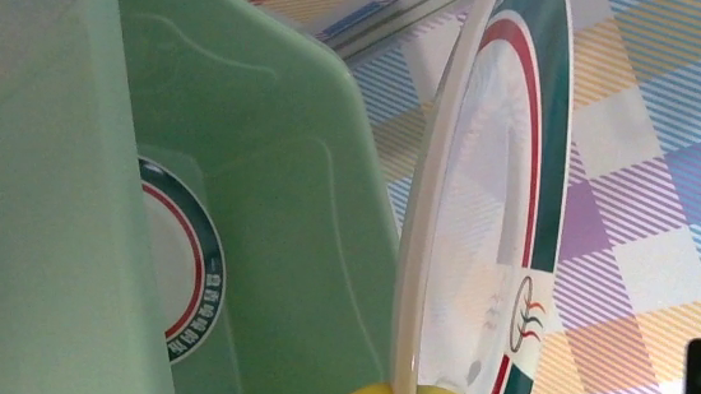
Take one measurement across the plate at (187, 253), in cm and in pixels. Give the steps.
Physical size ~ 15.2 cm
Edges: (176, 177), (200, 344)
Size in the image = sqrt((200 - 176)**2 + (344 - 177)**2) = 169 px
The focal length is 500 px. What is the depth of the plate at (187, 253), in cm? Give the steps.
Distance = focal length * physical size / size in the image = 500 * 15.2 / 169 = 45.0 cm
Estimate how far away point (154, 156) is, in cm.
47.0
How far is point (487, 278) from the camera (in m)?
0.187
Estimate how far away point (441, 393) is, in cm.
8.7
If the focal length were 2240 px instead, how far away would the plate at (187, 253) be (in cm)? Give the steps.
Distance = focal length * physical size / size in the image = 2240 * 15.2 / 169 = 201.5 cm
